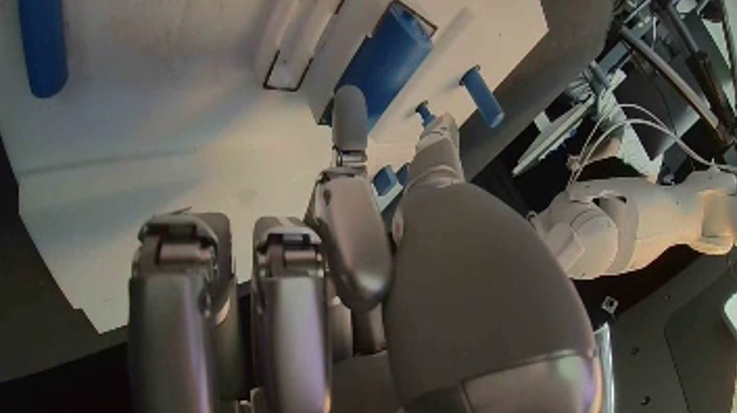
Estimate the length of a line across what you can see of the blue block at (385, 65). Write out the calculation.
True size ≈ 2.5 cm
Opposite edges: (361, 47), (406, 81)
Size in the image = √((406 - 361)² + (81 - 47)²) = 56 px
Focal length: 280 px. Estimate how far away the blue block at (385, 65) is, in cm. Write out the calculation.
Distance from the camera = focal length · true size / size in the image = 280 · 2.5 / 56 = 12.5 cm
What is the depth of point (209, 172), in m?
0.144
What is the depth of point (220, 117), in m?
0.122
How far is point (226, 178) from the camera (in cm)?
15.8
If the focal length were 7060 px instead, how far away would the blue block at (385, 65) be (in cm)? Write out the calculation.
Distance from the camera = focal length · true size / size in the image = 7060 · 2.5 / 56 = 315.2 cm
